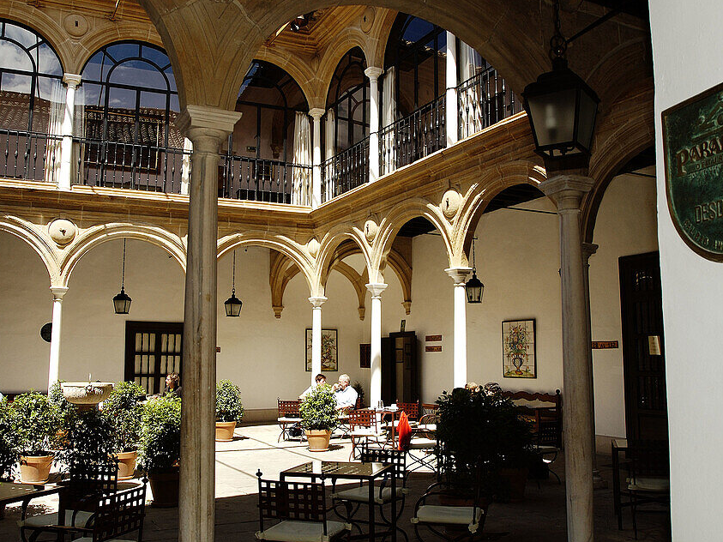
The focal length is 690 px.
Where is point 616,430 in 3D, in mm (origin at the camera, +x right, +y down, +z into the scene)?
(4039, 2522, 11128)

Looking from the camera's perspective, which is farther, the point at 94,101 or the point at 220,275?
the point at 220,275

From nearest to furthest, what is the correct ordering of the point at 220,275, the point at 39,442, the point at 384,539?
the point at 384,539
the point at 39,442
the point at 220,275

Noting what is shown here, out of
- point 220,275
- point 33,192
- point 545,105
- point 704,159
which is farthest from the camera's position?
point 220,275

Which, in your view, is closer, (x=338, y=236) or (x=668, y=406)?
(x=668, y=406)

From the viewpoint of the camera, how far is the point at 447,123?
1101 cm

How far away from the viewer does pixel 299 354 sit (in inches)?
716

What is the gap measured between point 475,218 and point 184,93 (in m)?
6.72

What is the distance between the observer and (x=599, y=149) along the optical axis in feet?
27.0

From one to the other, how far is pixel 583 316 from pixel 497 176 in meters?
5.04

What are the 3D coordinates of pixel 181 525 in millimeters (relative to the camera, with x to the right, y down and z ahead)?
(-1070, 1509, 4124)

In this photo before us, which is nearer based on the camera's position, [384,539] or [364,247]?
[384,539]

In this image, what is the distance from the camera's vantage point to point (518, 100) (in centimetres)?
989

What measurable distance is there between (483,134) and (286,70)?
6699mm

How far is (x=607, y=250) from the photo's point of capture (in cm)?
1162

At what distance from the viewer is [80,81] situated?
1375cm

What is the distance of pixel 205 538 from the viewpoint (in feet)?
13.4

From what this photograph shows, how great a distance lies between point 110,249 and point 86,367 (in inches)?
109

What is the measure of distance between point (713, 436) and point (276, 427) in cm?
1502

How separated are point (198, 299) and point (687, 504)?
320cm

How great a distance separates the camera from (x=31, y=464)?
8.14 m

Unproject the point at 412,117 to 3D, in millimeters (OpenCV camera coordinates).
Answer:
(898, -2678, 12122)

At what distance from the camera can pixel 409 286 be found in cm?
1731
